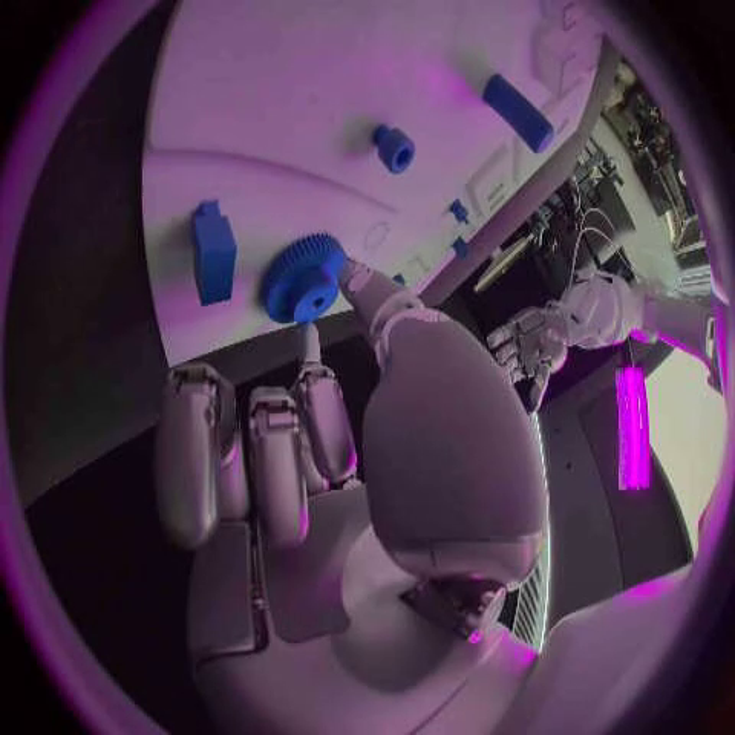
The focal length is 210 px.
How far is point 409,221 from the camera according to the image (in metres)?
0.157

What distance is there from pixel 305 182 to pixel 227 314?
0.077 meters

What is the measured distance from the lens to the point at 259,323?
140 millimetres

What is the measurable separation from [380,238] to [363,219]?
0.034 metres

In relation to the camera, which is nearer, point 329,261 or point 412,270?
point 329,261

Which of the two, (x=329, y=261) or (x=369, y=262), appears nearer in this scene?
(x=329, y=261)

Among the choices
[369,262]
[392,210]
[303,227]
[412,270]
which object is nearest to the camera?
[303,227]

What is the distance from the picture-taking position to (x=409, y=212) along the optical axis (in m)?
0.145

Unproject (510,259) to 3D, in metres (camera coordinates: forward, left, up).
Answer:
(1.250, -1.135, 0.660)

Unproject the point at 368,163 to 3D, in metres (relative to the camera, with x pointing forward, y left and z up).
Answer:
(0.083, -0.003, 0.081)

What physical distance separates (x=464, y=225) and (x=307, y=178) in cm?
24.8

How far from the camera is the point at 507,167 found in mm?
146

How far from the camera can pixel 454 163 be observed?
0.116 m

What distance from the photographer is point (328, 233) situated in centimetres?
11.4

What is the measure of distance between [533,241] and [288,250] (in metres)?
1.784

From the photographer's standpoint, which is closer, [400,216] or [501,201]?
[400,216]

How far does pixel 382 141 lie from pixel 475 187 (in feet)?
0.499

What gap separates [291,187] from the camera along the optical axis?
74 millimetres

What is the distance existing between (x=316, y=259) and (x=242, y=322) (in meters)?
0.062

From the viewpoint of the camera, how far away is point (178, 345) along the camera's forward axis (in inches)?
3.68

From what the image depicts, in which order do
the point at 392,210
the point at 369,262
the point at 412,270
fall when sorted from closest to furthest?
the point at 392,210 → the point at 369,262 → the point at 412,270

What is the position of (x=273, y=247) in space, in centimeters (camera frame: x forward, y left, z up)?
(9.5, 4.6, 5.0)

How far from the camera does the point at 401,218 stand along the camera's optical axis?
14.7cm
